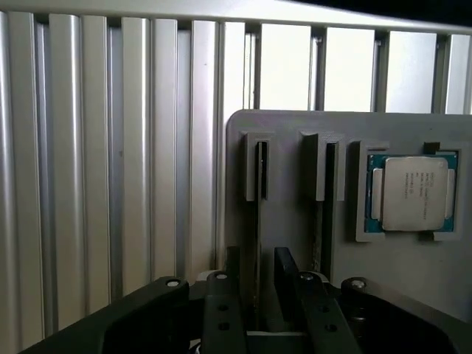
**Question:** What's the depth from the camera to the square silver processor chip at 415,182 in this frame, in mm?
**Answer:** 162 mm

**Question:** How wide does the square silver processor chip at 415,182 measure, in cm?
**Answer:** 3.7 cm

